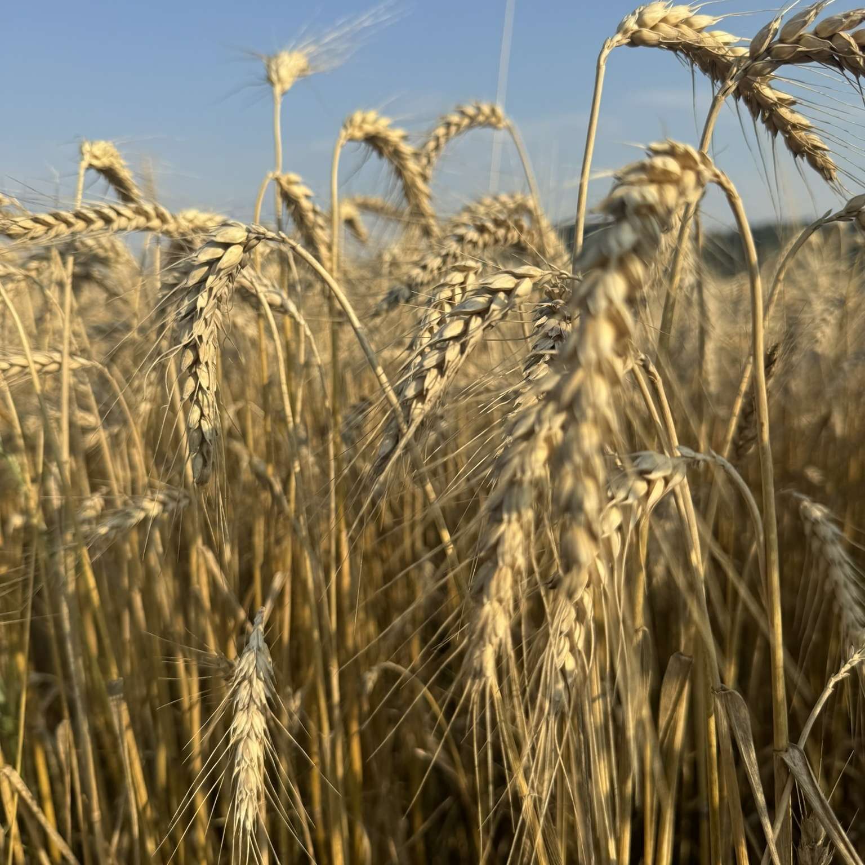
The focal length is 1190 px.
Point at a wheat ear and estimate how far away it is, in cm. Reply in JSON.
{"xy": [205, 335], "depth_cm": 40.0}
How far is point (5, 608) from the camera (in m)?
0.543
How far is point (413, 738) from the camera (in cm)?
50.7
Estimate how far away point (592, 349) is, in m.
0.265
